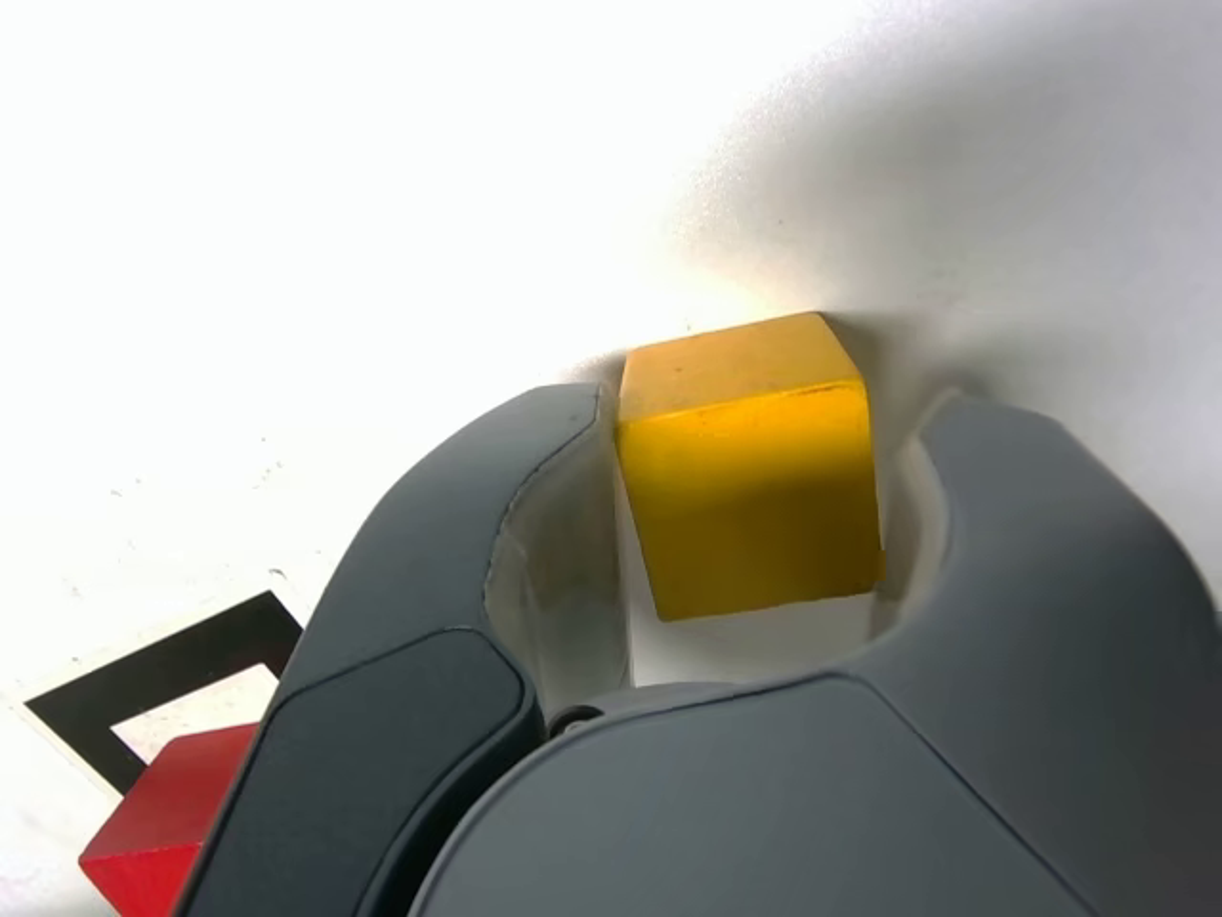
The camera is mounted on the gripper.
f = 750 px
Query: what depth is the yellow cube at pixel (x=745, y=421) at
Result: ~11.4 cm.
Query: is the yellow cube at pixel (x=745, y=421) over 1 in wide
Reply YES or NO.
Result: YES.
